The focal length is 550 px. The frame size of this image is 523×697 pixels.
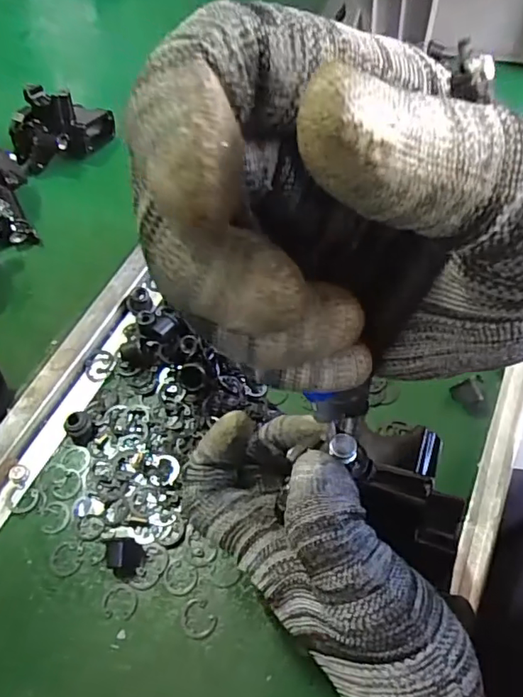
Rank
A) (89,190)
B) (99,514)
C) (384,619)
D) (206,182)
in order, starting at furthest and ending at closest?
(89,190) → (99,514) → (384,619) → (206,182)

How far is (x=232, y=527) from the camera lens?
8.43 inches

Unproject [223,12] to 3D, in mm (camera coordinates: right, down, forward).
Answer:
(-7, -61, 99)

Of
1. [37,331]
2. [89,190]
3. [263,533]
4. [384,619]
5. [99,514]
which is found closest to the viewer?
[384,619]

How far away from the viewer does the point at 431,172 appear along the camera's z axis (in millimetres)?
91

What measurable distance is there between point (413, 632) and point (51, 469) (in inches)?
9.71

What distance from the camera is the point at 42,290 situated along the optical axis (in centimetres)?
42.0

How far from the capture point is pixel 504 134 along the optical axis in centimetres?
9.5

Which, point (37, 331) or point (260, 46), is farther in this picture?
point (37, 331)

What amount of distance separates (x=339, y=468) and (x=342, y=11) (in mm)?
580

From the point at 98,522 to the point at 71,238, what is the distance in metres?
0.231

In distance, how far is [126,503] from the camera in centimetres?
32.3

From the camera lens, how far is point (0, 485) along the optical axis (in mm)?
329

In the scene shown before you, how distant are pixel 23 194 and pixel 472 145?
43.8 centimetres

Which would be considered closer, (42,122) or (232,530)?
(232,530)

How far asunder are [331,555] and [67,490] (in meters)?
0.216

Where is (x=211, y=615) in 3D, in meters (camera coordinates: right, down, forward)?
(-0.027, 0.142, 0.293)

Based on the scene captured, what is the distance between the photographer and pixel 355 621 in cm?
16.6

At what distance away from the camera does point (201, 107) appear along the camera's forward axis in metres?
0.091

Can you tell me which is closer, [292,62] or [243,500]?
[292,62]

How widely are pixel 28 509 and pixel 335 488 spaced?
0.224 m

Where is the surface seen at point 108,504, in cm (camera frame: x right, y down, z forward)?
(-9.0, 9.2, 32.3)

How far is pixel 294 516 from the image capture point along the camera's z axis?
0.174m
